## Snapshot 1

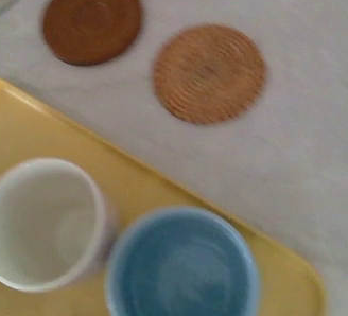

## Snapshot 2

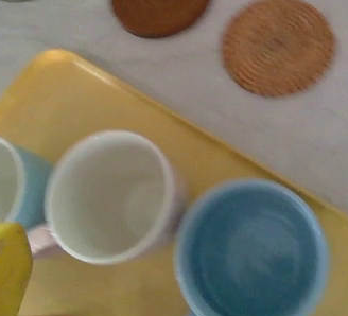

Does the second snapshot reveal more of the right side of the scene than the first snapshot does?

no

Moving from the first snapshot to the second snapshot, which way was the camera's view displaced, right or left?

left

